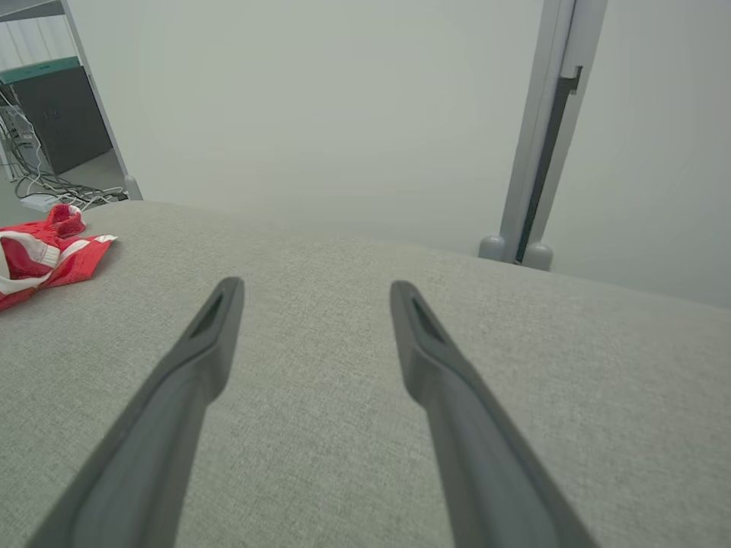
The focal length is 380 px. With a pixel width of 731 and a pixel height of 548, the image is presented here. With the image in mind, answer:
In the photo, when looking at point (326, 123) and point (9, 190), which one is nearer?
point (326, 123)

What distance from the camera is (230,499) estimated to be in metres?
0.185

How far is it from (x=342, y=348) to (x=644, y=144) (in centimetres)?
50.1

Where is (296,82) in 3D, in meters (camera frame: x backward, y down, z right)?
(-0.647, -0.344, -0.124)

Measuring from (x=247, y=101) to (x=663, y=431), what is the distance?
30.05 inches

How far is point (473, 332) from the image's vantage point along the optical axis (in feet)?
0.948

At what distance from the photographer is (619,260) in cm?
60.2

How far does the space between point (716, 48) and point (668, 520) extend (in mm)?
510

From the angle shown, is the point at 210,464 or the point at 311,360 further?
the point at 311,360

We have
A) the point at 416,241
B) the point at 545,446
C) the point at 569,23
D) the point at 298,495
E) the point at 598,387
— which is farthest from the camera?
the point at 416,241

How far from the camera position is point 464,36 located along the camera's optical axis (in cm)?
51.7

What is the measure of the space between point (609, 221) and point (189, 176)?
88.1 cm

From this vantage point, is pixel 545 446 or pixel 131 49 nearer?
pixel 545 446

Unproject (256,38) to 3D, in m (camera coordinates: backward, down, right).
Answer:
(-0.628, -0.421, -0.194)

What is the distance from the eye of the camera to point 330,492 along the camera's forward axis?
0.190 metres

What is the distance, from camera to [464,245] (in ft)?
2.268

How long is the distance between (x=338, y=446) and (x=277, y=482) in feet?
0.125

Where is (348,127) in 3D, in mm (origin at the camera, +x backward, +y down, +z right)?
(-655, -261, -32)

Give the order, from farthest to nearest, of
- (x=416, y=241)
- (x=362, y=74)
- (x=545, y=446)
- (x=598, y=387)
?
(x=416, y=241), (x=362, y=74), (x=598, y=387), (x=545, y=446)

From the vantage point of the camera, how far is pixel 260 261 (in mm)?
374

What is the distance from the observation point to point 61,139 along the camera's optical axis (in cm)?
167.3

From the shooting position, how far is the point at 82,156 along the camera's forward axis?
5.905 ft

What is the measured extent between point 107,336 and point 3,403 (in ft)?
0.266
